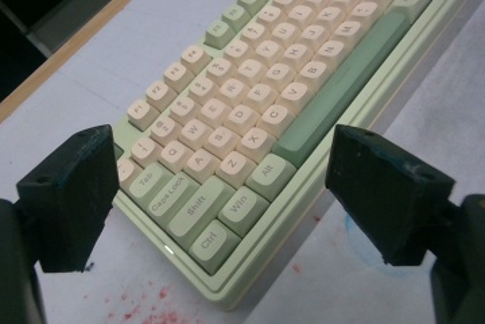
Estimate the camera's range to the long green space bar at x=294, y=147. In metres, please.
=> 0.152 m
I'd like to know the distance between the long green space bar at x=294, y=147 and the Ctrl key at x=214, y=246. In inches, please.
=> 2.6 in
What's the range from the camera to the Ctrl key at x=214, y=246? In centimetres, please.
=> 14.0 cm
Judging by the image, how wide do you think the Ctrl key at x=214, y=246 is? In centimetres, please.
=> 2.2 cm
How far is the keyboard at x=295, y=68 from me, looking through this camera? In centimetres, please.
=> 18.4 cm
